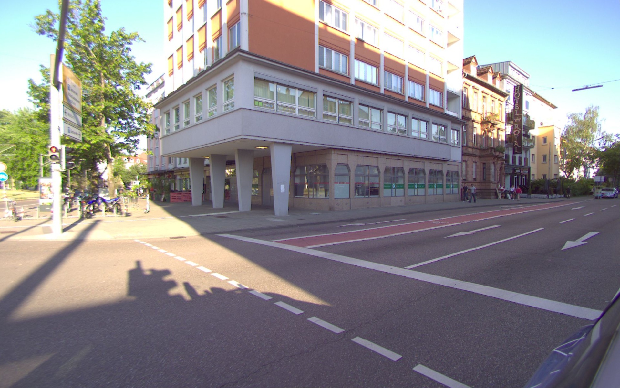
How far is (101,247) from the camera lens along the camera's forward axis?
883 centimetres

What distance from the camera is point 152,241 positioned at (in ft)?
33.3

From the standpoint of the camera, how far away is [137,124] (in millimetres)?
37416

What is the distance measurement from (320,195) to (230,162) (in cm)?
1203

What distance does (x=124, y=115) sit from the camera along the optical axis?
31.5 meters

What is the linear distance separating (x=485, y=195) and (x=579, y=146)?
2834cm

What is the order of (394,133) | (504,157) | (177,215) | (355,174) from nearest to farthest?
(177,215)
(355,174)
(394,133)
(504,157)

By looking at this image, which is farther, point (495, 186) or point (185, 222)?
point (495, 186)

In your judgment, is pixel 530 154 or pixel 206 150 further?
pixel 530 154

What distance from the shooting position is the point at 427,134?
94.2ft

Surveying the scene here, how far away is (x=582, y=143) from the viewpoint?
170 ft

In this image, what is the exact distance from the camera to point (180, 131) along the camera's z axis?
74.7ft

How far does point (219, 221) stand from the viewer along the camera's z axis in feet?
49.4

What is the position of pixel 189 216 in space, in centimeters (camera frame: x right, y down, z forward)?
(-653, 144, 1803)

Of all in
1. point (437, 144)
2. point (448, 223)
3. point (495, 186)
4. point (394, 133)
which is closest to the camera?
point (448, 223)

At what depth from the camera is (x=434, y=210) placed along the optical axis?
22.3 m

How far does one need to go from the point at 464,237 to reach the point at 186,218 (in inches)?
511

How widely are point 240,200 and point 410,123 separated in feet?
49.2

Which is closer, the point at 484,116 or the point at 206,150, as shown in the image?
the point at 206,150

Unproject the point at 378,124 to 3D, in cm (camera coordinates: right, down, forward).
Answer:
(547, -478, 2419)

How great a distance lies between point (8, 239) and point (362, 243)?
1151 centimetres

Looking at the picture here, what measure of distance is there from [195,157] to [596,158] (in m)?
58.1

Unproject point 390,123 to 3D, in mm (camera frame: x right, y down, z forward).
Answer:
(6492, -4886, 24636)
